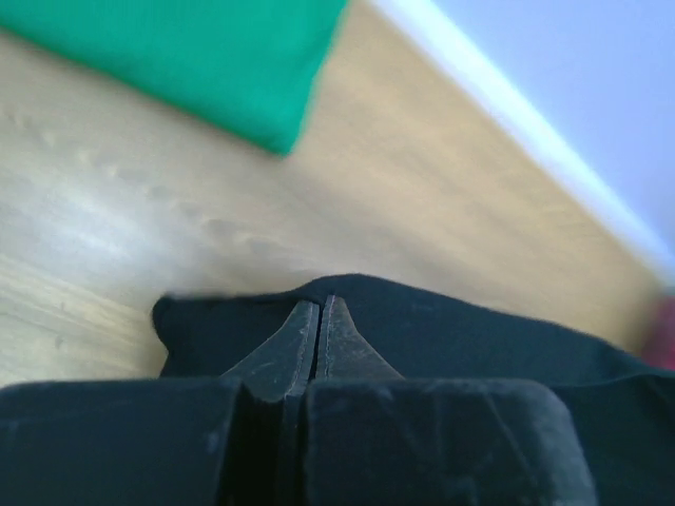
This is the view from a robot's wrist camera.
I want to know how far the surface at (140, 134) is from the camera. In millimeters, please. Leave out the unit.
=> 347
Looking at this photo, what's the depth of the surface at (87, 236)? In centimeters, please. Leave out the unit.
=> 32.1
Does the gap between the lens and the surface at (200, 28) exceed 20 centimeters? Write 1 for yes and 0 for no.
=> 1
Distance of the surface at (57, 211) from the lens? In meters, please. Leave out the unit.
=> 0.314
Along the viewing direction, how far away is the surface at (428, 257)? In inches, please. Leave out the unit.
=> 19.1
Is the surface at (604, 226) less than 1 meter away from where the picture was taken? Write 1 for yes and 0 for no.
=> 1
